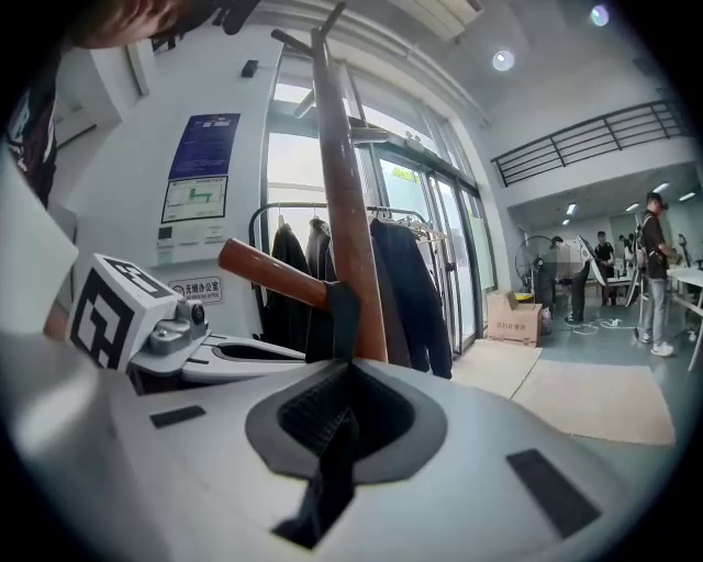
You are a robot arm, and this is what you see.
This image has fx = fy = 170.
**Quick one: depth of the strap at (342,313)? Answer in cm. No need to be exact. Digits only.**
11

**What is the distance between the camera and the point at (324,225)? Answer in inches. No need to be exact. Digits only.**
24

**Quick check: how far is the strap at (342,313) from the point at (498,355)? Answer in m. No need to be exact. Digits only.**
2.36

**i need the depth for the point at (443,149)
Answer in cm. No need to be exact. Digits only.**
217

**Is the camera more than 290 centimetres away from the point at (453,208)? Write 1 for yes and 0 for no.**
0

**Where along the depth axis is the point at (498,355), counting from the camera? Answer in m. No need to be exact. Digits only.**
1.47

